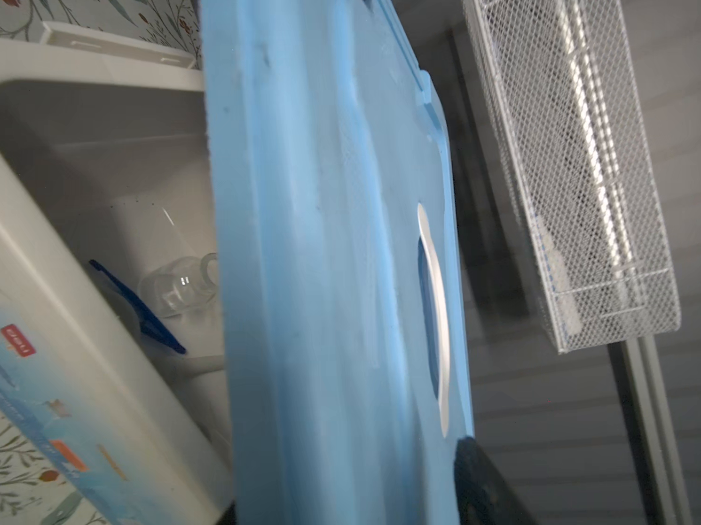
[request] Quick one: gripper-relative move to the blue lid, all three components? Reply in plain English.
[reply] Should be 0 in to the left, 3 in up and 0 in forward.
